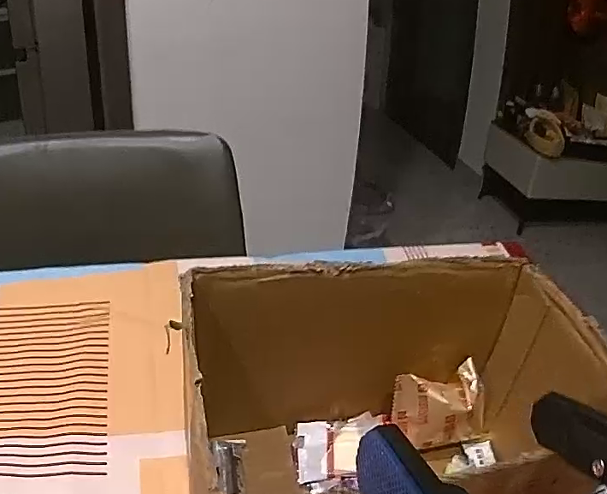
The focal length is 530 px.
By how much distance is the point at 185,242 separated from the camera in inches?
23.42

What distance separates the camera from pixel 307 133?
1.356 metres

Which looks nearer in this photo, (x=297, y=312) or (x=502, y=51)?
(x=297, y=312)

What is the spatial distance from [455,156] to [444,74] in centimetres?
46.9

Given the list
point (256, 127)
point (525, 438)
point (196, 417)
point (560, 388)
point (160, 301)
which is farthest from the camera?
point (256, 127)

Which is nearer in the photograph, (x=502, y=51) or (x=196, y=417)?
(x=196, y=417)

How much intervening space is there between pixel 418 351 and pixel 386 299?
0.058 metres

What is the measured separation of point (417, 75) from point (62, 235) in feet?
9.648

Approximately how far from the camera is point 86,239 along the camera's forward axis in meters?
0.566

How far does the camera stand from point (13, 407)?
351 mm

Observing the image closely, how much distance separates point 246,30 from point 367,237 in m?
0.832

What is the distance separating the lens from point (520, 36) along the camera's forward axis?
2.201m

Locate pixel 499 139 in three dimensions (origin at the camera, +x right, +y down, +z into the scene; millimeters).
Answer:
(952, -501, 2343)

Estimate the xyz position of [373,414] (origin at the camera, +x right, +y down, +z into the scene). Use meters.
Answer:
(0.056, 0.120, 0.374)

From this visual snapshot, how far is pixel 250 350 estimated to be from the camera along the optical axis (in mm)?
315

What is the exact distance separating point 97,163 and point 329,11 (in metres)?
0.855

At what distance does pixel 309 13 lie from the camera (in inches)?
46.88

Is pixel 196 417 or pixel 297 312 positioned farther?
pixel 297 312

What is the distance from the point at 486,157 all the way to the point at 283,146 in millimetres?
1504

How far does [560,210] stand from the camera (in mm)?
2444

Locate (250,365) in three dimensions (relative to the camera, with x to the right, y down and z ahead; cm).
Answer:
(-3.1, 7.3, 32.1)

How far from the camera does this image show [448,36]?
2719 millimetres

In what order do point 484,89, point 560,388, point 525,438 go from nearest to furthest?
point 560,388 < point 525,438 < point 484,89
